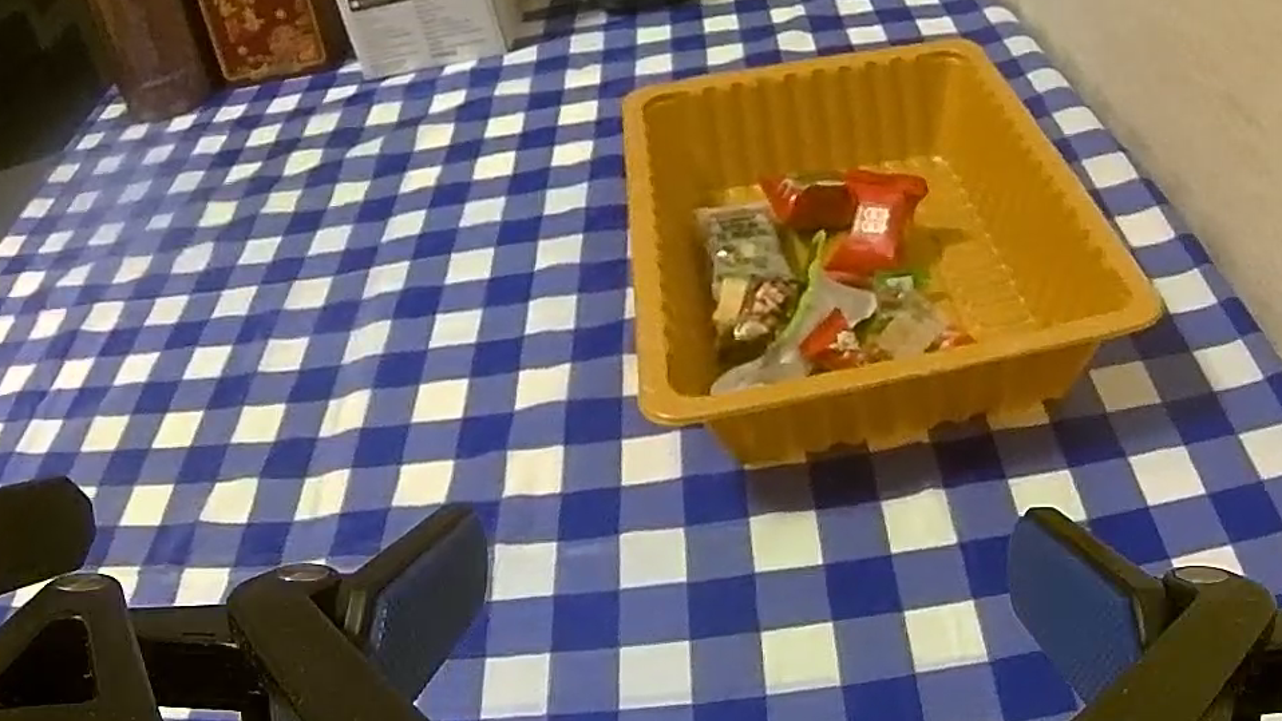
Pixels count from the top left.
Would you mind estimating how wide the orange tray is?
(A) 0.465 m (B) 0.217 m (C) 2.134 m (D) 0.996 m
B
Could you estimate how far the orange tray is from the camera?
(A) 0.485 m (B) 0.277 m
A
